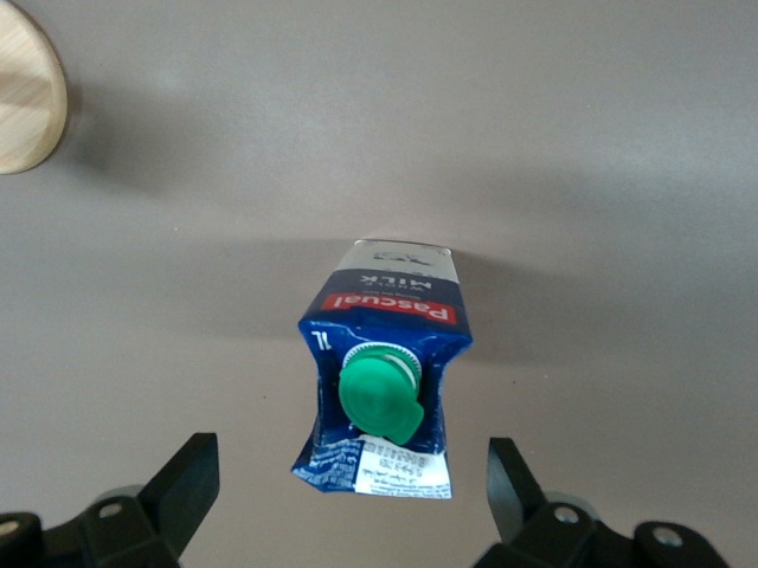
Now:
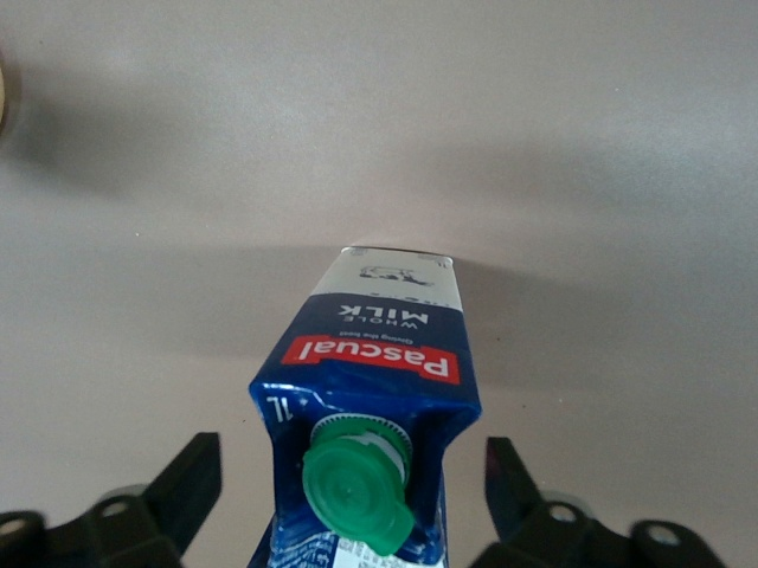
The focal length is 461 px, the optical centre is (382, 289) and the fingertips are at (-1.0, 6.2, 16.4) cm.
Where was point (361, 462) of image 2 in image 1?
[384, 373]
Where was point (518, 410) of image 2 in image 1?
[508, 385]
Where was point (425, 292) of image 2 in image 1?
[428, 269]
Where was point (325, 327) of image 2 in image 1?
[350, 288]
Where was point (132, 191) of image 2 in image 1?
[172, 190]
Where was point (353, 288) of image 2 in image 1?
[369, 265]
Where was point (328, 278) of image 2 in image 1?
[347, 260]
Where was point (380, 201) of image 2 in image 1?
[389, 201]
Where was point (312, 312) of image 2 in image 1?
[338, 280]
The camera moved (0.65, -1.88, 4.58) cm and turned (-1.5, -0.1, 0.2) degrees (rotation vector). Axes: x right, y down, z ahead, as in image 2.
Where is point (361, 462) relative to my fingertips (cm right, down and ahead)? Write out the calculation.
In image 1: (384, 373)
Lens distortion: small
Corrected for the turn = (384, 373) rotated by (1.5, 0.1, -0.2) degrees = (385, 361)
Disparity in y = 361 - 462 = -101 px
Pixels from centre = 361 - 289 = 72 px
Depth = (focal length * move down - pixels from centre * move ahead) / disparity = (461 * (-1.88) - 72 * 4.58) / (-101) = (-866.68 - 329.76) / (-101) = -1196.44 / (-101) = 11.8 cm
Right of the camera = (x - centre x) * depth / focal length = (361 - 382) * 11.8 / 461 = -0.5 cm
Down from the camera = (y - centre y) * depth / focal length = (462 - 289) * 11.8 / 461 = 4.4 cm
From the fingertips = (right, down, depth) - fingertips = (-0.5, 4.4, 11.8) - (-1.0, 6.2, 16.4) = (0.5, -1.8, -4.6) cm
If I closed now, would that point be between the fingertips? no
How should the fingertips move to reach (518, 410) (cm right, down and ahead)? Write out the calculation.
In image 1: (508, 385)
Lens distortion: small
Corrected for the turn = (508, 385) rotated by (1.5, 0.1, -0.2) degrees = (509, 372)
Disparity in y = 372 - 410 = -38 px
Pixels from centre = 372 - 289 = 83 px
Depth = (focal length * move down - pixels from centre * move ahead) / disparity = (461 * (-1.88) - 83 * 4.58) / (-38) = (-866.68 - 380.14) / (-38) = -1246.82 / (-38) = 32.8 cm
Right of the camera = (x - centre x) * depth / focal length = (518 - 382) * 32.8 / 461 = 9.7 cm
Down from the camera = (y - centre y) * depth / focal length = (410 - 289) * 32.8 / 461 = 8.6 cm
From the fingertips = (right, down, depth) - fingertips = (9.7, 8.6, 32.8) - (-1.0, 6.2, 16.4) = (10.7, 2.4, 16.4) cm
If I closed now, would that point be between the fingertips? no
